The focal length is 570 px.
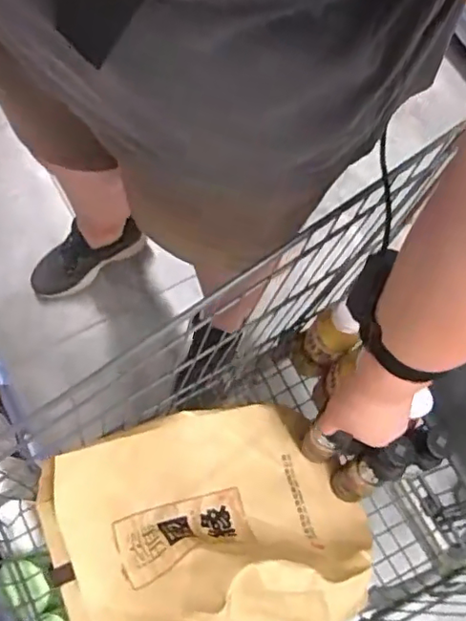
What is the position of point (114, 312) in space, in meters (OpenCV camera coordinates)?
(-0.270, 0.007, 1.293)

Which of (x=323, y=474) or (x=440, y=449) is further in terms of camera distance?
(x=323, y=474)

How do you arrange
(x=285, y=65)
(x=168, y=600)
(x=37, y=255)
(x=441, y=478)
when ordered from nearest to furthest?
(x=285, y=65)
(x=168, y=600)
(x=441, y=478)
(x=37, y=255)

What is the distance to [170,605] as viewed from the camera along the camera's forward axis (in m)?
0.62

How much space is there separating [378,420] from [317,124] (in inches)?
11.60

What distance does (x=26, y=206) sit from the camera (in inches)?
57.42

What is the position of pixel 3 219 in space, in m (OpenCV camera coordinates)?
(-0.572, -0.224, 1.434)

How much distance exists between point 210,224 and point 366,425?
10.02 inches

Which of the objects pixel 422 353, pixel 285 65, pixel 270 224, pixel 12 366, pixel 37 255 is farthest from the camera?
pixel 37 255

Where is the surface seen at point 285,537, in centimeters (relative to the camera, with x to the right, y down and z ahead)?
(6.9, 29.5, 72.3)

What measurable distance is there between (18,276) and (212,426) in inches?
32.45

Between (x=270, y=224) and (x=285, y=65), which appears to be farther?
(x=270, y=224)

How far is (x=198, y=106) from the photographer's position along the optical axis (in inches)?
14.87

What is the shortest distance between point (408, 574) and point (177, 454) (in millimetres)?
353

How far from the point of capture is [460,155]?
376mm

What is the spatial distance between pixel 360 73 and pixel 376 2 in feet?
0.15

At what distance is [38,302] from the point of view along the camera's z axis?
4.407 ft

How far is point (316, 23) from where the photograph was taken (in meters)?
0.33

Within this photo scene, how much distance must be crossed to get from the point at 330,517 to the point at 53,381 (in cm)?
71.7

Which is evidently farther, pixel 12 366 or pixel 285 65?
pixel 12 366

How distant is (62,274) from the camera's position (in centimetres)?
127.4

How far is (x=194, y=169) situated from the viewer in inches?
17.55

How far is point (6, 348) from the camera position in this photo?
4.230ft
